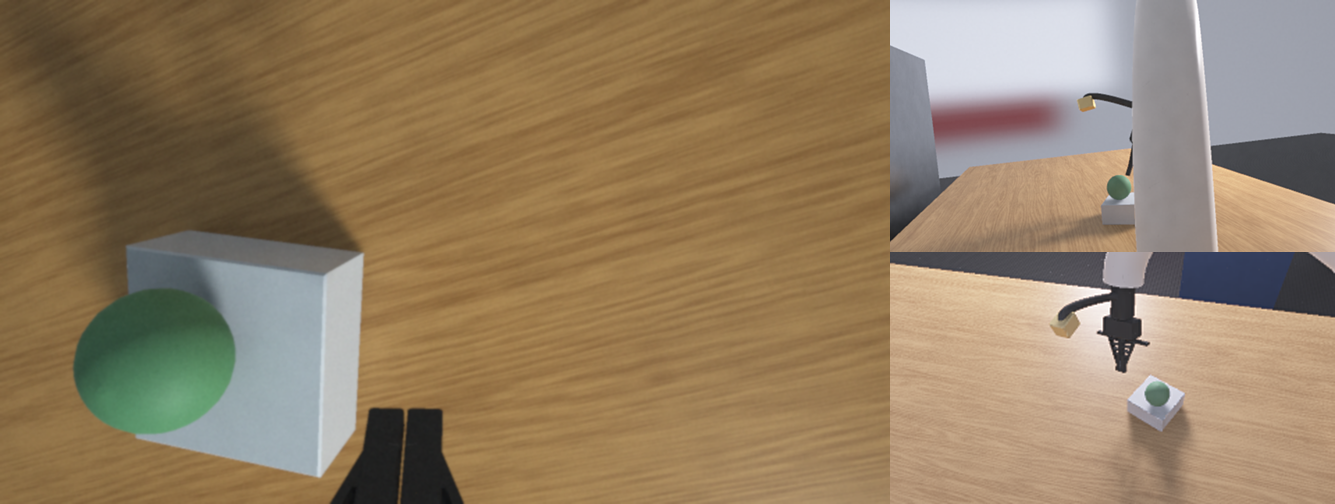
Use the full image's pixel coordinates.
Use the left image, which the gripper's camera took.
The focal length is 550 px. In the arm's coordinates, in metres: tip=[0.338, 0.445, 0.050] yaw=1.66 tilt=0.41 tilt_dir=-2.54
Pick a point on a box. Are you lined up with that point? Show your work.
Box: pixel (276, 340)
Where the gripper would land: (449, 340)
Gap right in the picture ≈ -0.050 m
Gap up in the picture ≈ 0.009 m
Picture right, in the arm's axes = (cos(yaw), sin(yaw)) = (cos(1.66), sin(1.66)) = (-0.089, 0.996)
Picture up, in the arm's axes = (-sin(yaw), cos(yaw)) = (-0.996, -0.089)
Move = gap right × picture right + gap up × picture up = -0.050 × (-0.089, 0.996) + 0.009 × (-0.996, -0.089) = (-0.005, -0.051) m
New position = tip + move = (0.338, 0.445) + (-0.005, -0.051) = (0.333, 0.394) m
Distance to move = √((-0.005)² + (-0.051)²) = 0.051 m
Lined up (within 0.02 m)? 0.051 ≥ 0.02, so no
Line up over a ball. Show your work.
Ball: pixel (154, 361)
Where the gripper would land: (449, 340)
Gap right in the picture ≈ -0.065 m
Gap up in the picture ≈ 0.015 m, after correcting for the viewing angle (in raw pixels, the point is below the landing spot)
Picture right, in the arm's axes = (cos(yaw), sin(yaw)) = (cos(1.66), sin(1.66)) = (-0.089, 0.996)
Picture up, in the arm's axes = (-sin(yaw), cos(yaw)) = (-0.996, -0.089)
Move = gap right × picture right + gap up × picture up = -0.065 × (-0.089, 0.996) + 0.015 × (-0.996, -0.089) = (-0.009, -0.066) m
New position = tip + move = (0.338, 0.445) + (-0.009, -0.066) = (0.329, 0.379) m
Distance to move = √((-0.009)² + (-0.066)²) = 0.067 m
Already lined up (within 0.02 m)? 0.067 ≥ 0.02, so no
